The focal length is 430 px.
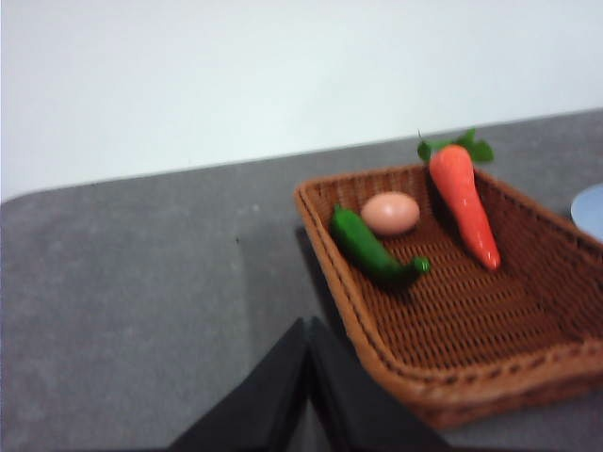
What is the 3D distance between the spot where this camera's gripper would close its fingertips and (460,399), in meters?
0.12

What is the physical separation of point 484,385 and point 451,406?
19 millimetres

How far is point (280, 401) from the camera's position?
0.259 feet

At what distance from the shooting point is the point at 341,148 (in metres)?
0.78

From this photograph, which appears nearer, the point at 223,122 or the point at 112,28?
the point at 112,28

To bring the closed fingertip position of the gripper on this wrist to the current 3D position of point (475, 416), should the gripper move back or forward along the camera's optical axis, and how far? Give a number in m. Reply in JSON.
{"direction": "forward", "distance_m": 0.128}

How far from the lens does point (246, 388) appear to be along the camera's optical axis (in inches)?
3.29

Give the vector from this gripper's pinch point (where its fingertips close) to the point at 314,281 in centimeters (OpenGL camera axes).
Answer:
(0.5, -2.3, -28.9)

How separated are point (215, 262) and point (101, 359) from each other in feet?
0.49

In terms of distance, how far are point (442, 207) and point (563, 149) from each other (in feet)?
1.12

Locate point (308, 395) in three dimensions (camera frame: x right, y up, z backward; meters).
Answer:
(0.000, -0.052, -0.131)

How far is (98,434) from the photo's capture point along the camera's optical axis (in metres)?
0.28

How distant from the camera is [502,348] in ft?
0.97

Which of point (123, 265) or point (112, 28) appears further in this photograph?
point (112, 28)

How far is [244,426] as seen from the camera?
0.07 m

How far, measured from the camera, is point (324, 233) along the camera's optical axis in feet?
1.15

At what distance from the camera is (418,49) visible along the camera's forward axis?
72.4 centimetres

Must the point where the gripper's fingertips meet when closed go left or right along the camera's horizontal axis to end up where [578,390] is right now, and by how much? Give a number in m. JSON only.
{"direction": "right", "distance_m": 0.161}

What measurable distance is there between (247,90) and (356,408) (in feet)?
2.22

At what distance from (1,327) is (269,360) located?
16.01 inches

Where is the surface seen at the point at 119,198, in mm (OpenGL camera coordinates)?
(-289, 43, -656)

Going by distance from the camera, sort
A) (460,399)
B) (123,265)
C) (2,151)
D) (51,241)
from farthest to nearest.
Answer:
(2,151) > (51,241) > (123,265) > (460,399)

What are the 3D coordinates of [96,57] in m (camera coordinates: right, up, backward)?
(-0.308, 0.246, -0.626)

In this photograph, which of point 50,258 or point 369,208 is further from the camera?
point 50,258

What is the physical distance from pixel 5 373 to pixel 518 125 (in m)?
0.84

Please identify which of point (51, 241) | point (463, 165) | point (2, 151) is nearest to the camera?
point (463, 165)

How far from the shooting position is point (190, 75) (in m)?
0.67
